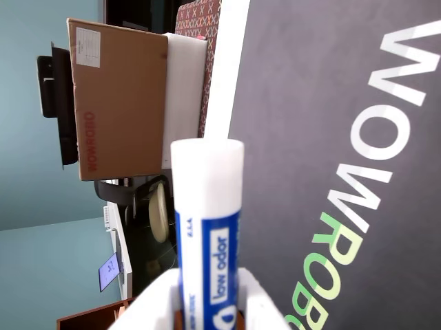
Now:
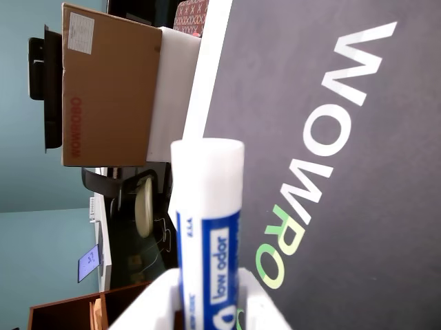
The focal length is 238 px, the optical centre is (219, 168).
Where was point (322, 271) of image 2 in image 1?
[386, 280]
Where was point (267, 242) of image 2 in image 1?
[316, 251]
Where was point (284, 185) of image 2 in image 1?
[331, 191]
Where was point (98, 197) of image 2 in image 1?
[112, 206]
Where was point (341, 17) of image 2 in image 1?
[386, 13]
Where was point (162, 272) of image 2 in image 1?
hidden
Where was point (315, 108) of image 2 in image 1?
[363, 110]
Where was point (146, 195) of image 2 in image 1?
[159, 200]
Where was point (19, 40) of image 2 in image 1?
[20, 58]
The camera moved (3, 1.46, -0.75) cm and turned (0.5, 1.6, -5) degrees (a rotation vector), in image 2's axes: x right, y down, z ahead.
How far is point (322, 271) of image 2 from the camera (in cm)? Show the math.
Match in image 1: (386, 280)
Lens distortion: small
Without the rotation = (386, 280) rotated by (-0.5, -1.6, 5) degrees = (367, 294)
Parallax in x = 367 - 322 = 45 px
Pixels from centre = 367 - 219 = 148 px
Depth = (focal length × move right - pixels from centre × move ahead) / parallax = (238 × 3 - 148 × (-0.75)) / 45 = (714 - (-111)) / 45 = 825 / 45 = 18.3 cm
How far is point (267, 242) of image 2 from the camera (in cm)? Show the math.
Match in image 1: (316, 251)
Lens distortion: small
Without the rotation = (316, 251) rotated by (-0.5, -1.6, 5) degrees = (301, 260)
Parallax in x = 301 - 267 = 34 px
Pixels from centre = 301 - 219 = 82 px
Depth = (focal length × move right - pixels from centre × move ahead) / parallax = (238 × 3 - 82 × (-0.75)) / 34 = (714 - (-61.5)) / 34 = 775.5 / 34 = 22.8 cm
